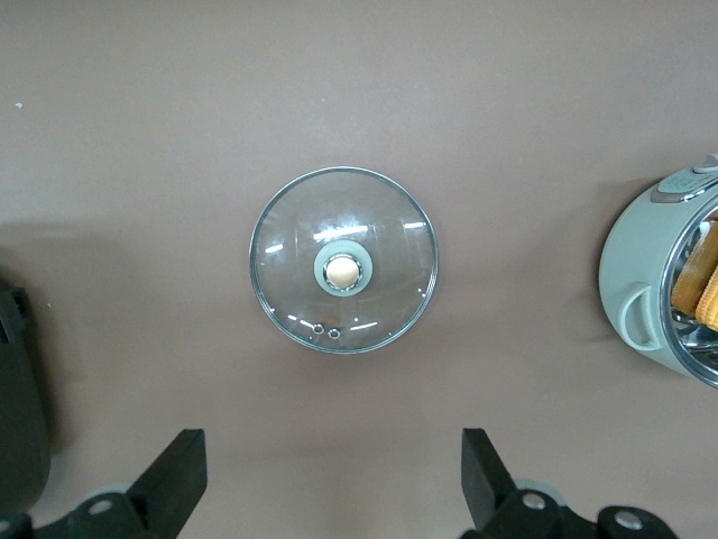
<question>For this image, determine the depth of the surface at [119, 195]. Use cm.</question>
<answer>53.3 centimetres</answer>
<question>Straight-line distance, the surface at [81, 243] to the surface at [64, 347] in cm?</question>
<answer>14.5 centimetres</answer>
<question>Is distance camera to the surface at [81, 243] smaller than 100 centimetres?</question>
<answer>Yes</answer>
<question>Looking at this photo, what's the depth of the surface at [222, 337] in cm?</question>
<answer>57.3 centimetres</answer>
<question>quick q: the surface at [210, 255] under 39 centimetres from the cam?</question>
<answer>No</answer>
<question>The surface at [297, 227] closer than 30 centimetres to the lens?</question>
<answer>No</answer>
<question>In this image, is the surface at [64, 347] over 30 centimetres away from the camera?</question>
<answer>Yes</answer>
